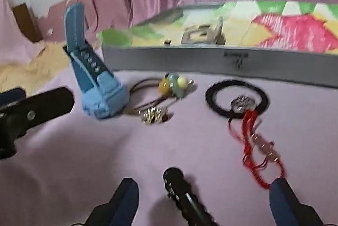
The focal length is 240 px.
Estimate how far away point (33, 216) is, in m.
0.127
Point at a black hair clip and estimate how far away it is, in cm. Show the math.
Position in the image: (194, 215)
Edge pixels: (183, 218), (203, 204)
Apparent size = √((203 − 183)² + (218 − 204)²) = 24 px
Real size ≈ 1.3 cm
Depth = focal length × real size / apparent size = 240 × 1.3 / 24 = 13.0 cm
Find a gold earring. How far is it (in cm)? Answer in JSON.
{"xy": [153, 114], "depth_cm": 19.9}
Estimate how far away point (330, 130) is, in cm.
16.3
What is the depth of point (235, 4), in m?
0.415
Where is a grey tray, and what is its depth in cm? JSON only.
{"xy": [278, 70], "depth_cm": 21.4}
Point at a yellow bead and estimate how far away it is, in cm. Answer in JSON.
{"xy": [164, 86], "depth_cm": 21.9}
